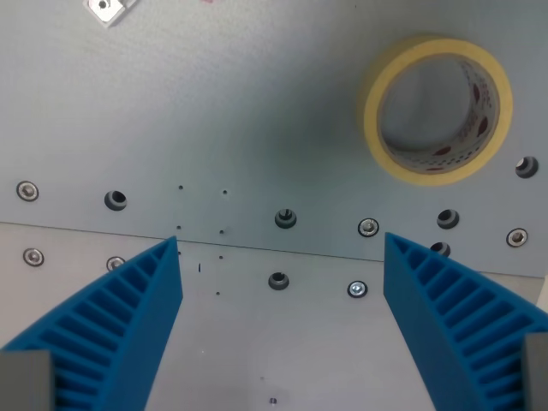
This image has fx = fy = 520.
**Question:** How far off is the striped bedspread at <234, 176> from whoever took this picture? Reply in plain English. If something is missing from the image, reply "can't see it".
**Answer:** can't see it

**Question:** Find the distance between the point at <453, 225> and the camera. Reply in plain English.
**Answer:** From the viewpoint of this photo, the point at <453, 225> is 443 millimetres away.

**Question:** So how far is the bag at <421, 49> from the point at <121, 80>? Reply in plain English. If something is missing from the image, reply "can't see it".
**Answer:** can't see it

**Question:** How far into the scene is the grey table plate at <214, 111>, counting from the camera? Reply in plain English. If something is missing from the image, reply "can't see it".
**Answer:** The grey table plate at <214, 111> has a depth from the camera of 400 millimetres.

